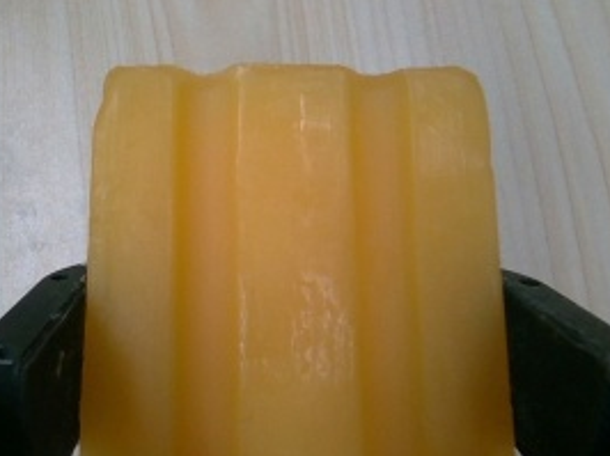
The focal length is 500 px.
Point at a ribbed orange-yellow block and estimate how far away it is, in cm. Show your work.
Location: (294, 402)
Edge pixels: (88, 297), (498, 297)
Apparent size = 498 − 88 = 410 px
True size ≈ 6.4 cm
Distance = focal length × true size / apparent size = 500 × 6.4 / 410 = 7.8 cm
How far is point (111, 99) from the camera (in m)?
0.081
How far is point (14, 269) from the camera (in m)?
0.172
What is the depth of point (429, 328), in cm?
7.6
